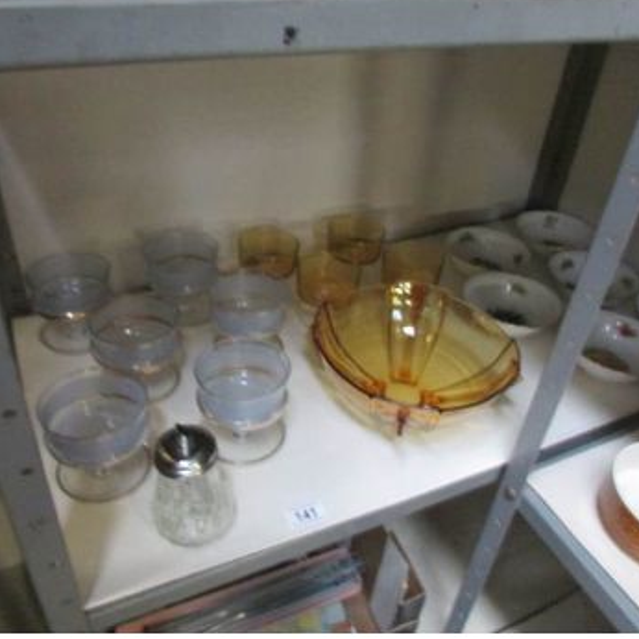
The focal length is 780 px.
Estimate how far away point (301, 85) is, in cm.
83.9
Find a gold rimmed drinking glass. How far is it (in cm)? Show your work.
Pixel: (355, 237)
Edge pixels: (327, 231), (381, 242)
Span in pixels = sqrt((381 - 327)^2 + (242 - 231)^2) = 55 px
Actual span ≈ 6.7 cm
Depth = focal length * actual span / span in pixels = 780 * 6.7 / 55 = 95.0 cm
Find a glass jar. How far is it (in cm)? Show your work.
Pixel: (191, 488)
Edge pixels: (183, 425), (198, 543)
Span in pixels = sqrt((198 - 183)^2 + (543 - 425)^2) = 119 px
Actual span ≈ 10.1 cm
Depth = focal length * actual span / span in pixels = 780 * 10.1 / 119 = 66.2 cm
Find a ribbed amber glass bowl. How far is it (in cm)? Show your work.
Pixel: (412, 353)
Edge pixels: (314, 340), (519, 368)
Span in pixels = sqrt((519 - 314)^2 + (368 - 340)^2) = 207 px
Actual span ≈ 22.6 cm
Depth = focal length * actual span / span in pixels = 780 * 22.6 / 207 = 85.2 cm
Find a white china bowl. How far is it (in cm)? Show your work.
Pixel: (514, 301)
Edge pixels: (464, 285), (558, 318)
Span in pixels = sqrt((558 - 464)^2 + (318 - 285)^2) = 100 px
Actual span ≈ 12.0 cm
Depth = focal length * actual span / span in pixels = 780 * 12.0 / 100 = 93.6 cm
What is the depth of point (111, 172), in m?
0.807
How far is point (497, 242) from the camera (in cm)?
103.9
